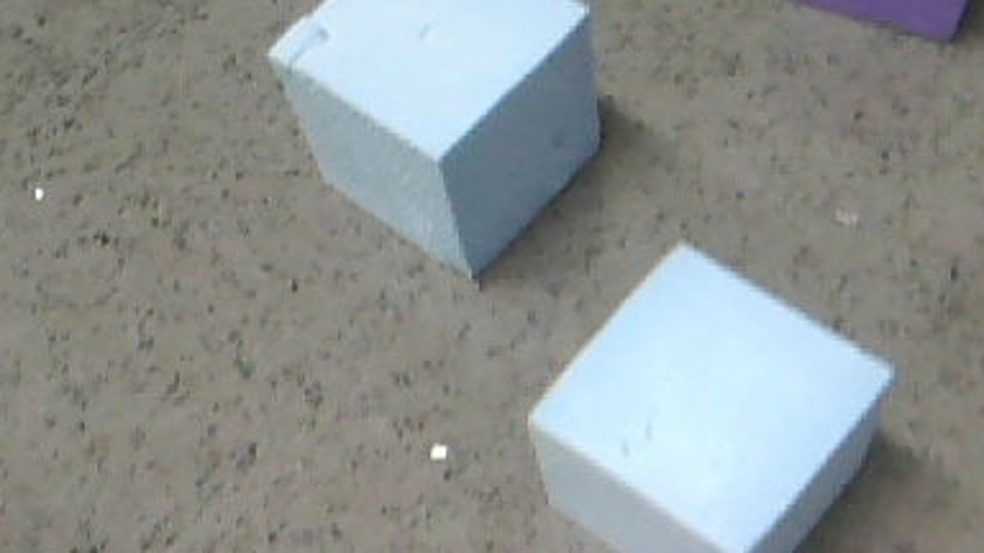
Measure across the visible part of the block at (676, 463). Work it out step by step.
Real size ≈ 7.3 cm
Opposite edges: (617, 548), (788, 308)
Size in the image = √((788 − 617)² + (548 − 308)²) = 295 px
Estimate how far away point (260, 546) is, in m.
0.33
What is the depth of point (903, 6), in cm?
38.2
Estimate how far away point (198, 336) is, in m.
0.36
